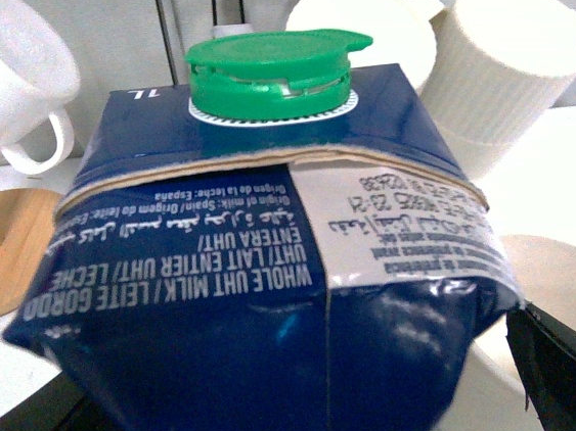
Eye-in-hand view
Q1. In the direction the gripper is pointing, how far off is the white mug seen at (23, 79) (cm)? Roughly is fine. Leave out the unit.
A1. 12

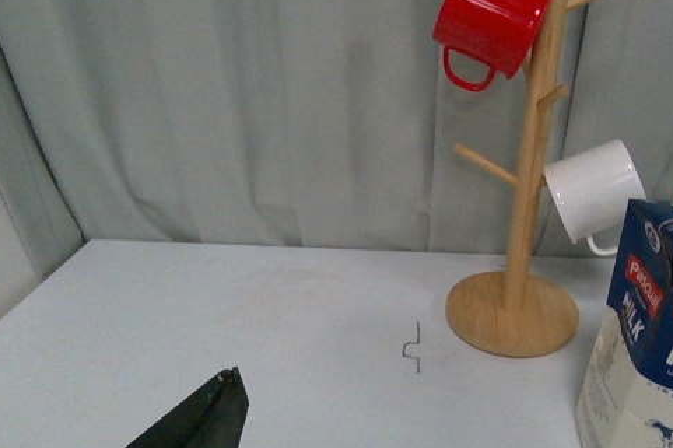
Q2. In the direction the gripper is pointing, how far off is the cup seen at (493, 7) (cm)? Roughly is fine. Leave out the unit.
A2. 33

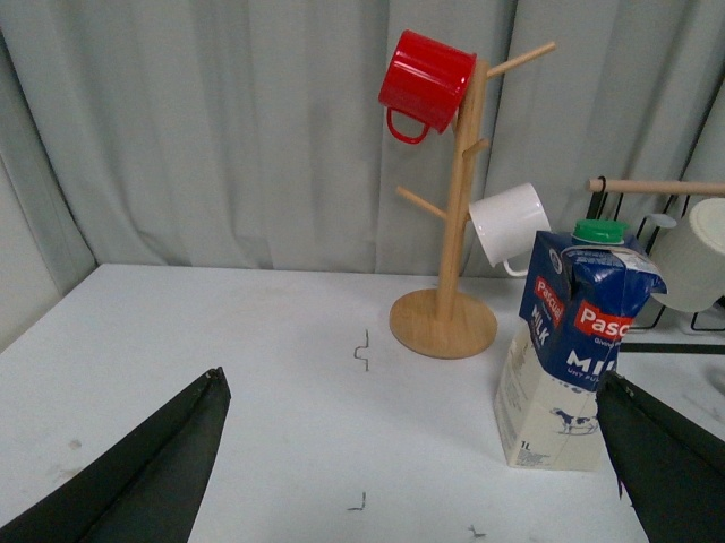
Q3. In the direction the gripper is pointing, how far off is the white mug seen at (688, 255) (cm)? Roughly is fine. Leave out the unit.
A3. 30

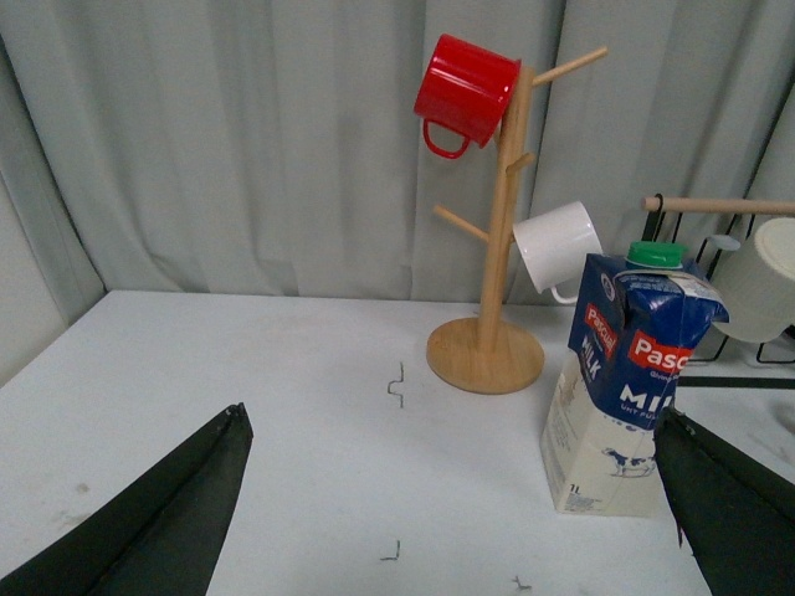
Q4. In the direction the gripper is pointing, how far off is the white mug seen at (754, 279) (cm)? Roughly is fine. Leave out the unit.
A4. 30

